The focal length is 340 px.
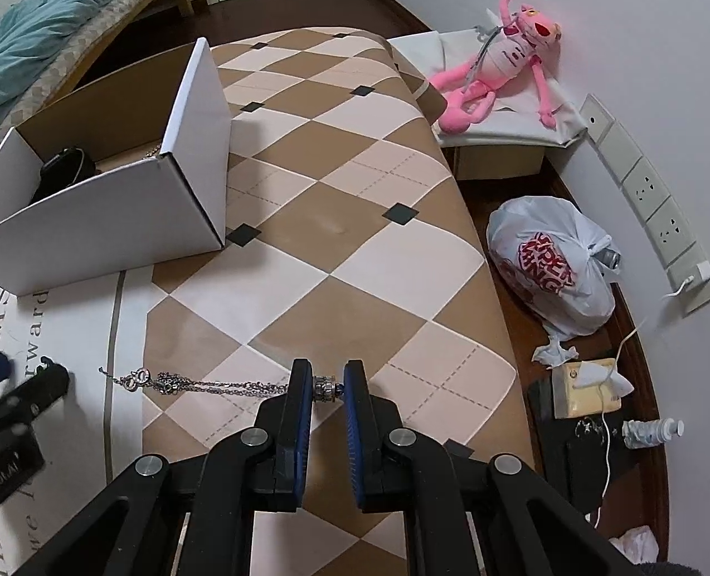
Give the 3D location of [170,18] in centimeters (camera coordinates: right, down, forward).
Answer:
(-117.3, -179.6, 148.7)

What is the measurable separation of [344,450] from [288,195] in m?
0.136

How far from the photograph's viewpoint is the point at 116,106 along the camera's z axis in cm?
17.6

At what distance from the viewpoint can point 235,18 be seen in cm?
132.3

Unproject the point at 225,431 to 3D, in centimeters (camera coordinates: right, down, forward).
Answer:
(-5.5, 6.3, 13.3)

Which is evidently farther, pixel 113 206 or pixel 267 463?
pixel 113 206

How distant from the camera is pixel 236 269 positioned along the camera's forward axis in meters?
0.167

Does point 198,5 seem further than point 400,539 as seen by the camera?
Yes

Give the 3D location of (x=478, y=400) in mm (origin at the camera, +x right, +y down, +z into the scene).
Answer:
(55, 49, 138)

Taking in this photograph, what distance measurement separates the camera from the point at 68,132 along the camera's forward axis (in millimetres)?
175

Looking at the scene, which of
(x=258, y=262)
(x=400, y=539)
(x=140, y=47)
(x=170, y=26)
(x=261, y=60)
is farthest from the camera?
(x=170, y=26)

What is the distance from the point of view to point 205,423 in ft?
0.440

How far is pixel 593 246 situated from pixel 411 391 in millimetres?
535

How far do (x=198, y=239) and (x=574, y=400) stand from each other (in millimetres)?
594

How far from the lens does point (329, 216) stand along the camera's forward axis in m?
0.179

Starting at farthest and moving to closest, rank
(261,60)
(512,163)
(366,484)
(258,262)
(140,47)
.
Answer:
1. (140,47)
2. (512,163)
3. (261,60)
4. (258,262)
5. (366,484)

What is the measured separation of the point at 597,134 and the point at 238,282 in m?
0.717

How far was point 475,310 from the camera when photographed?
0.510 feet

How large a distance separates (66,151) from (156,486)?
10.15 inches

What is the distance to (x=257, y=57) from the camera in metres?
0.267

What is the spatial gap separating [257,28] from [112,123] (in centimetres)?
153.3

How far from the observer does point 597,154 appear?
1.751 feet

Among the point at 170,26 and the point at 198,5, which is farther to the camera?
the point at 198,5
